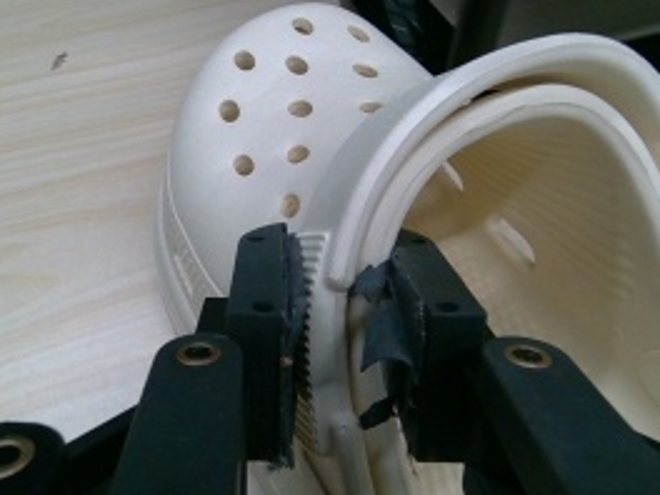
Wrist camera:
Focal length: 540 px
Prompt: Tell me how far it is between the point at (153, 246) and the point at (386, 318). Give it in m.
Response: 0.141 metres

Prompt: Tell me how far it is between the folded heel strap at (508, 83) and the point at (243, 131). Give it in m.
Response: 0.074 metres

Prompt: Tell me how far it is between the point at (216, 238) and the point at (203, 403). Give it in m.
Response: 0.077 metres

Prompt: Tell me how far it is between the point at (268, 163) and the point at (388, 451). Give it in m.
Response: 0.075 metres

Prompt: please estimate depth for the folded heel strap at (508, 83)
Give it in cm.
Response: 9.5 centimetres

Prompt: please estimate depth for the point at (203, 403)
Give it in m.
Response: 0.061 metres

